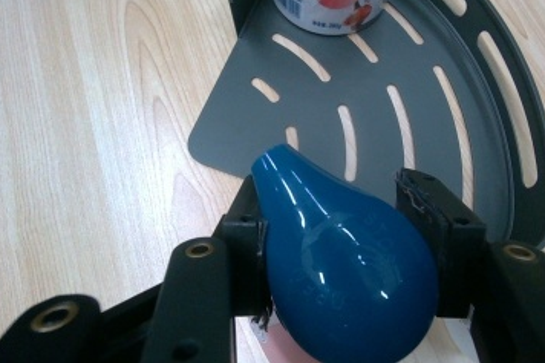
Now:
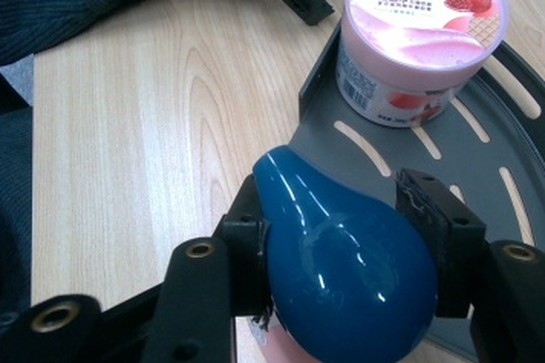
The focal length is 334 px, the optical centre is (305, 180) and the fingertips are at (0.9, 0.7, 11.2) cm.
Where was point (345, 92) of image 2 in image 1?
[278, 1]
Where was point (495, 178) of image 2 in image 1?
[430, 77]
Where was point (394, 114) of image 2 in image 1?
[327, 17]
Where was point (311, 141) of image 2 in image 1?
[251, 56]
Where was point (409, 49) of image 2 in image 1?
out of view
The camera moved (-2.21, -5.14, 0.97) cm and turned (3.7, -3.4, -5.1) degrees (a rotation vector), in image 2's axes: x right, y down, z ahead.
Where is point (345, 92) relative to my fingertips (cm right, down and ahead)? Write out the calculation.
Match in image 1: (278, 1)
Lens distortion: small
Corrected for the turn = (278, 1) rotated by (-3.7, 3.4, 5.1) degrees = (313, 27)
Shift in y = 27 - 92 = -65 px
Pixels from centre = 27 - 180 = -153 px
Depth = (focal length * move down - pixels from centre * move ahead) / shift = (334 * (-5.14) - (-153) * 0.97) / (-65) = (-1716.76 - (-148.41)) / (-65) = -1568.35 / (-65) = 24.1 cm
Right of the camera = (x - centre x) * depth / focal length = (345 - 305) * 24.1 / 334 = 2.9 cm
Down from the camera = (y - centre y) * depth / focal length = (92 - 180) * 24.1 / 334 = -6.3 cm
From the fingertips = (right, down, depth) - fingertips = (2.9, -6.3, 24.1) - (0.9, 0.7, 11.2) = (2.0, -7.0, 12.9) cm
If I closed now, would that point be between the fingertips? no
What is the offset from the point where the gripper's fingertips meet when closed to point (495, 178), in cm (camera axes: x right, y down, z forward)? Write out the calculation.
Match in image 1: (430, 77)
Lens distortion: small
Corrected for the turn = (430, 77) rotated by (-3.7, 3.4, 5.1) degrees = (459, 110)
Shift in y = 110 - 178 = -68 px
Pixels from centre = 110 - 180 = -70 px
Depth = (focal length * move down - pixels from centre * move ahead) / shift = (334 * (-5.14) - (-70) * 0.97) / (-68) = (-1716.76 - (-67.9)) / (-68) = -1648.86 / (-68) = 24.2 cm
Right of the camera = (x - centre x) * depth / focal length = (495 - 305) * 24.2 / 334 = 13.8 cm
Down from the camera = (y - centre y) * depth / focal length = (178 - 180) * 24.2 / 334 = -0.1 cm
From the fingertips = (right, down, depth) - fingertips = (13.8, -0.1, 24.2) - (0.9, 0.7, 11.2) = (12.9, -0.8, 13.0) cm
If I closed now, would that point be between the fingertips? no
